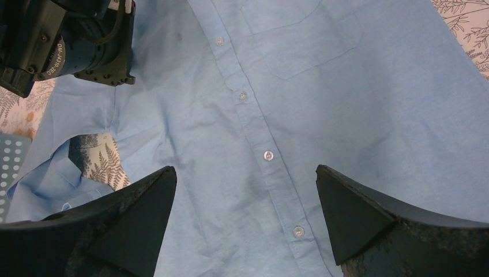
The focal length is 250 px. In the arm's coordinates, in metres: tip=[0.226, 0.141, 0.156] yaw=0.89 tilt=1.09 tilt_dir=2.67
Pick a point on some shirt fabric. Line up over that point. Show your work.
Shirt fabric: pixel (320, 82)
Where the gripper would land: (294, 178)
Offset right in the image ≈ 0.034 m
Offset up in the image ≈ 0.110 m
Image right, in the arm's axes = (cos(yaw), sin(yaw)) = (cos(0.89), sin(0.89)) = (0.629, 0.777)
Image up, in the arm's axes = (-sin(yaw), cos(yaw)) = (-0.777, 0.629)
Move = offset right × image right + offset up × image up = 0.034 × (0.629, 0.777) + 0.110 × (-0.777, 0.629) = (-0.064, 0.096) m
Target = tip + move = (0.226, 0.141) + (-0.064, 0.096) = (0.162, 0.237) m
Length of the move = √((-0.064)² + 0.096²) = 0.115 m
Already lined up (within 0.02 m)? 0.115 ≥ 0.02, so no
